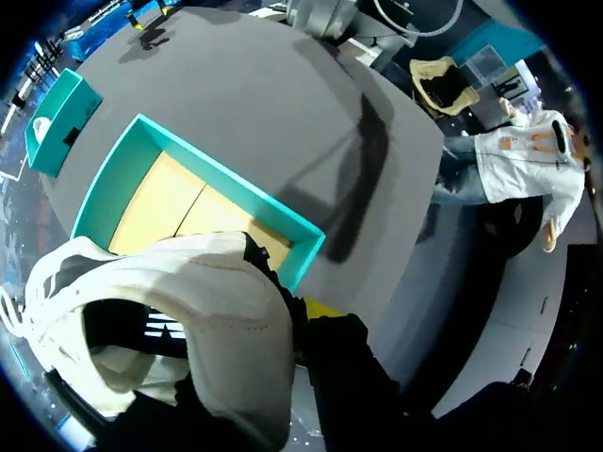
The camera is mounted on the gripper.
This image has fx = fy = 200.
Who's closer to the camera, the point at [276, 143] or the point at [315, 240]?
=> point at [315, 240]
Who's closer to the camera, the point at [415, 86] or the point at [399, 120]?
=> point at [399, 120]
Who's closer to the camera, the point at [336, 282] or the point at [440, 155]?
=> point at [336, 282]
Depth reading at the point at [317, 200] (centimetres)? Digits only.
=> 41.6
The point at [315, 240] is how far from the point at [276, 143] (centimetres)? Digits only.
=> 24.8
